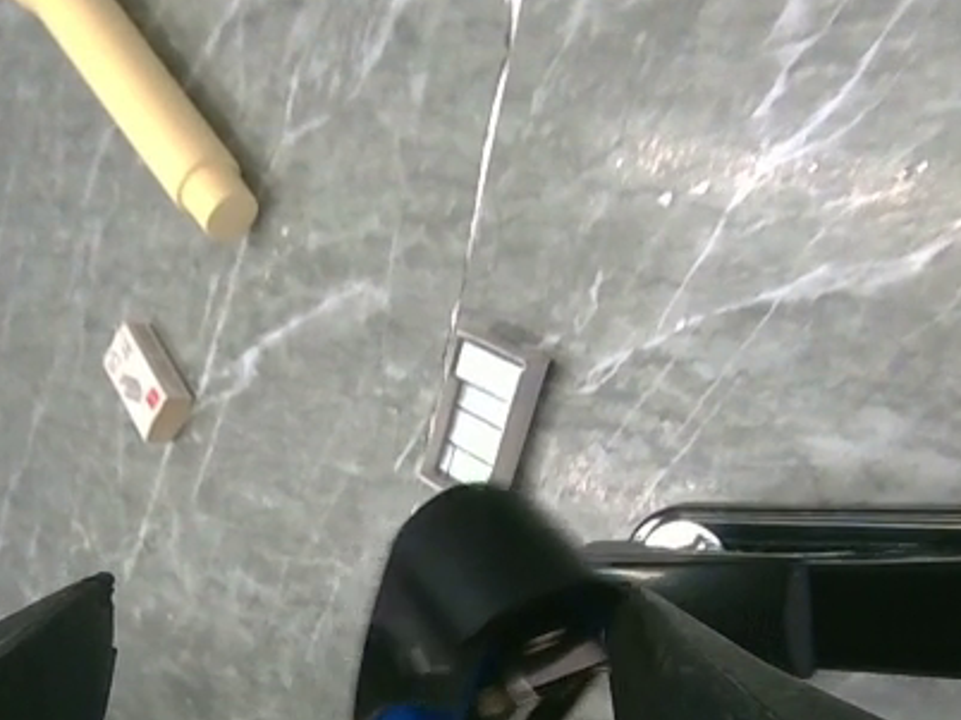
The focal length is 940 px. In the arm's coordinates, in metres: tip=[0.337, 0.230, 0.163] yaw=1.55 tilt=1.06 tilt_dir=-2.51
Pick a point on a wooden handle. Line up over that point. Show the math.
Wooden handle: at (194, 161)
Spot straight below the gripper: (765, 520)
Offset right in the picture ≈ -0.236 m
Offset up in the picture ≈ 0.125 m
Picture right, in the arm's axes = (cos(yaw), sin(yaw)) = (cos(1.55), sin(1.55)) = (0.021, 1.000)
Picture up, in the arm's axes = (-sin(yaw), cos(yaw)) = (-1.000, 0.021)
Move = offset right * picture right + offset up * picture up = -0.236 * (0.021, 1.000) + 0.125 * (-1.000, 0.021) = (-0.130, -0.233) m
New position = tip + move = (0.337, 0.230) + (-0.130, -0.233) = (0.207, -0.003) m
Length of the move = sqrt((-0.130)^2 + (-0.233)^2) = 0.267 m
Lined up already (within 0.02 m)? 0.267 >= 0.02, so no
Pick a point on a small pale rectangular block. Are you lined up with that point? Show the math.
Small pale rectangular block: at (147, 381)
Spot straight below the gripper: (765, 520)
Offset right in the picture ≈ -0.299 m
Offset up in the picture ≈ 0.036 m
Picture right, in the arm's axes = (cos(yaw), sin(yaw)) = (cos(1.55), sin(1.55)) = (0.021, 1.000)
Picture up, in the arm's axes = (-sin(yaw), cos(yaw)) = (-1.000, 0.021)
Move = offset right * picture right + offset up * picture up = -0.299 * (0.021, 1.000) + 0.036 * (-1.000, 0.021) = (-0.042, -0.298) m
New position = tip + move = (0.337, 0.230) + (-0.042, -0.298) = (0.295, -0.068) m
Length of the move = sqrt((-0.042)^2 + (-0.298)^2) = 0.301 m
Lined up (within 0.02 m)? 0.301 >= 0.02, so no
